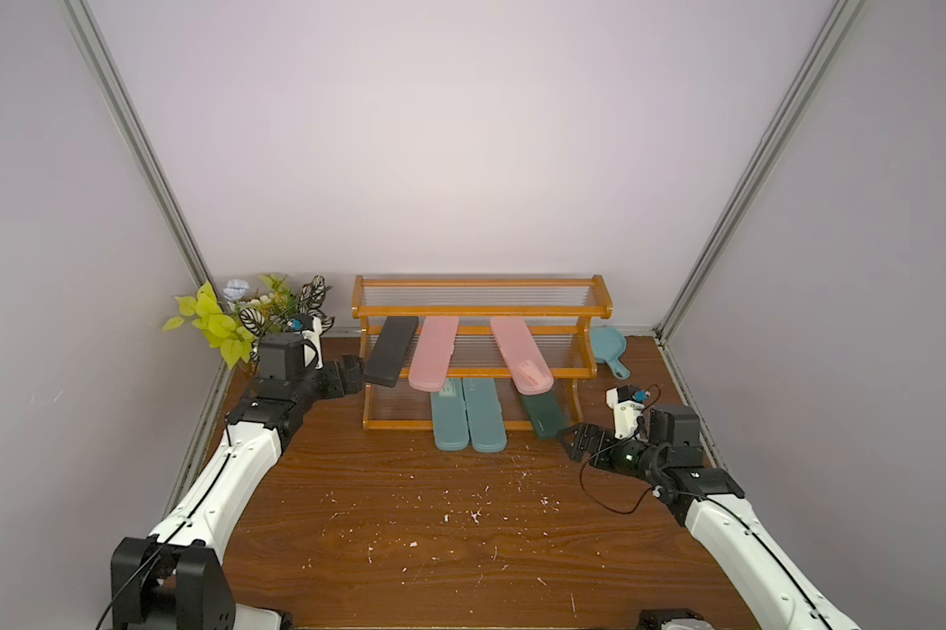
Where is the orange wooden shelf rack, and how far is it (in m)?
(518, 351), 0.960 m
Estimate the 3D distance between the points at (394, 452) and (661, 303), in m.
0.790
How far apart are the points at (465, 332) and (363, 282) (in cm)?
25.1
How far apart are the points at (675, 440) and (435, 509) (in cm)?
47.5
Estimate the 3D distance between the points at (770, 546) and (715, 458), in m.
0.628
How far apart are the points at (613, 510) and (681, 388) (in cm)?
61.4
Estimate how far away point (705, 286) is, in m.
1.099
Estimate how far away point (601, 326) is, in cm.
126.0
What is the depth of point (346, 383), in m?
0.771
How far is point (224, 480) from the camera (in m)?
0.501
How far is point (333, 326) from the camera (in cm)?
95.3
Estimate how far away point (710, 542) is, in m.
0.537
